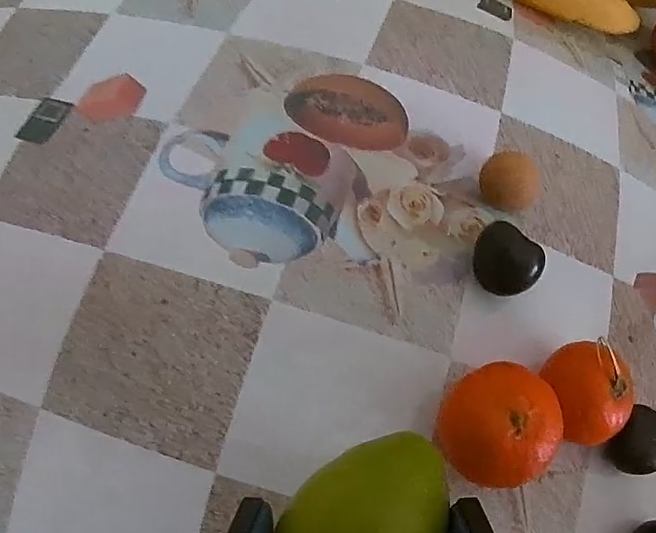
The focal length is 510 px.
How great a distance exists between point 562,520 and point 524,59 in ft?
0.749

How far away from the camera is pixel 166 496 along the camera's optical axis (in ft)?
0.481

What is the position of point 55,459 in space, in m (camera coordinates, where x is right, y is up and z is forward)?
(-0.095, -0.061, 0.146)

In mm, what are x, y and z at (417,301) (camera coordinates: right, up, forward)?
(33, -13, 186)

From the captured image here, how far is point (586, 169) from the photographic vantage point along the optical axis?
223 mm

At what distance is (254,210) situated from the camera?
0.192 meters

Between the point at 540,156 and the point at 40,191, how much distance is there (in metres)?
0.219

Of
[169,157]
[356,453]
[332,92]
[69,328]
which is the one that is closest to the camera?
[356,453]

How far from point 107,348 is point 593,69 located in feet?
0.952

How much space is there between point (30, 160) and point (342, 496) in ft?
0.621

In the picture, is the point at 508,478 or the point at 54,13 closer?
the point at 508,478

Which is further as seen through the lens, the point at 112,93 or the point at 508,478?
the point at 112,93

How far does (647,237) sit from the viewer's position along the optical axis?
0.213m

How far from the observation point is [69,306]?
16.9cm

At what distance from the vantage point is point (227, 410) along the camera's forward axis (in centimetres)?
16.1

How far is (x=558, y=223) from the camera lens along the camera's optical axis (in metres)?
0.209

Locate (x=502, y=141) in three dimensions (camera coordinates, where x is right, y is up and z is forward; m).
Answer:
(0.078, 0.060, 0.221)

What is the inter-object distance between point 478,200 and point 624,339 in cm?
8.7

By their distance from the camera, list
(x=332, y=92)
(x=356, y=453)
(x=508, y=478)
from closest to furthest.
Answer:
1. (x=356, y=453)
2. (x=508, y=478)
3. (x=332, y=92)

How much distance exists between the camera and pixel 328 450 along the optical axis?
15.9cm

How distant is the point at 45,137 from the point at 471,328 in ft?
0.651

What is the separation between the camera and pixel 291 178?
200 millimetres
